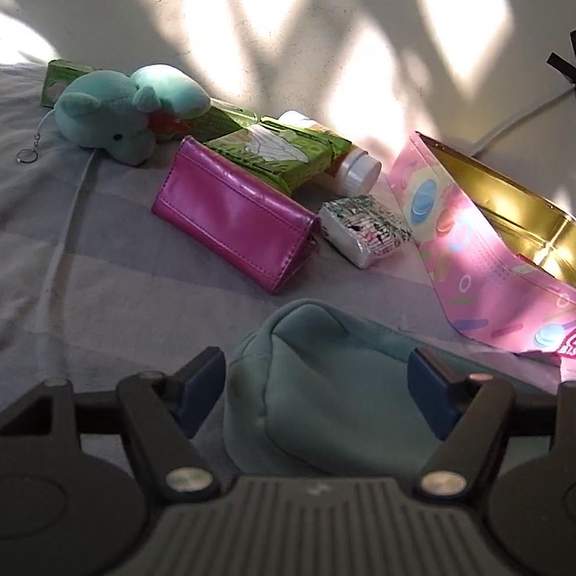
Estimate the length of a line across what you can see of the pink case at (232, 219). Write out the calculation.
True size ≈ 5.0 cm
Endpoints: (212, 250), (259, 179)
Size in pixels = √((259 − 212)² + (250 − 179)²) = 85 px
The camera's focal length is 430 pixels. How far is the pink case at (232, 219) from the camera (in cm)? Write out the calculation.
Distance = focal length × true size ÷ size in pixels = 430 × 5.0 ÷ 85 = 25.3 cm
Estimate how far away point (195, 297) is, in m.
0.22
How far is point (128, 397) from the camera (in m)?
0.09
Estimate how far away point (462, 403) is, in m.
0.10
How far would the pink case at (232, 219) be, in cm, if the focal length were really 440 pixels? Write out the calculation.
Distance = focal length × true size ÷ size in pixels = 440 × 5.0 ÷ 85 = 25.9 cm
